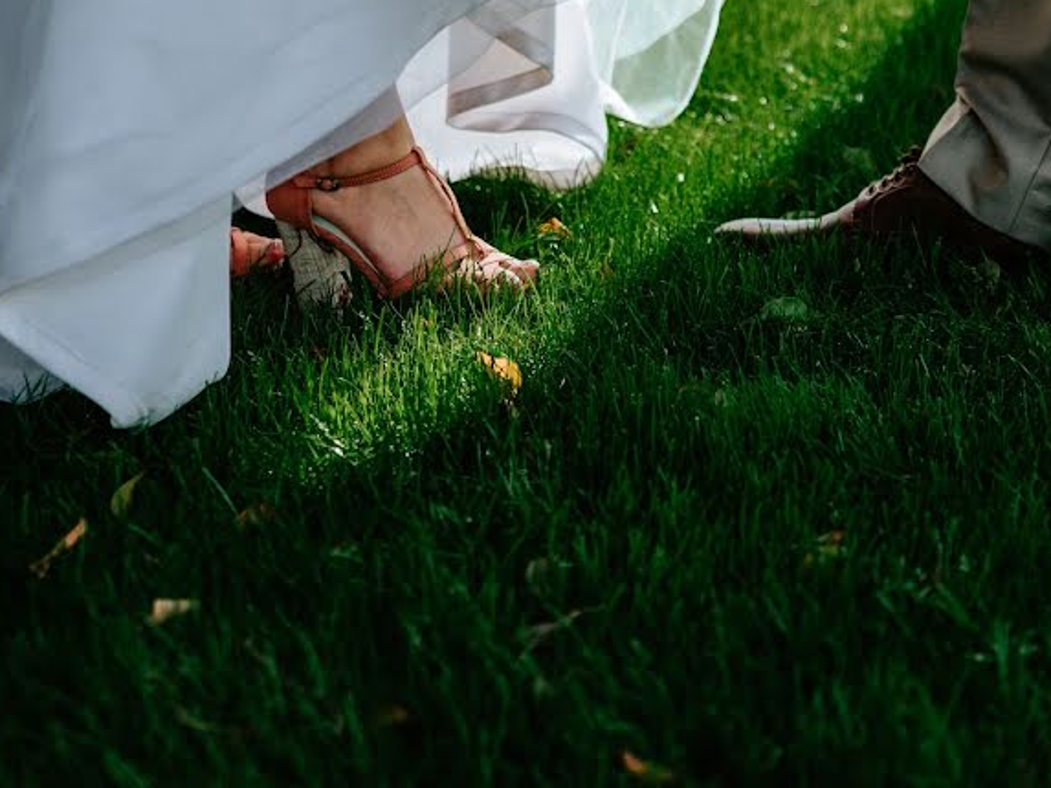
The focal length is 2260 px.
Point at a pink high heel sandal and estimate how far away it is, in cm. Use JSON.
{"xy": [345, 253], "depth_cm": 165.0}
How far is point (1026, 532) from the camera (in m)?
1.32
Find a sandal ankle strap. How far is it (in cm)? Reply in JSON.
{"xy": [358, 178], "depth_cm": 164.8}
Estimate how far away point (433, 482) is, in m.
1.40
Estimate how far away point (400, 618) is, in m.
1.27
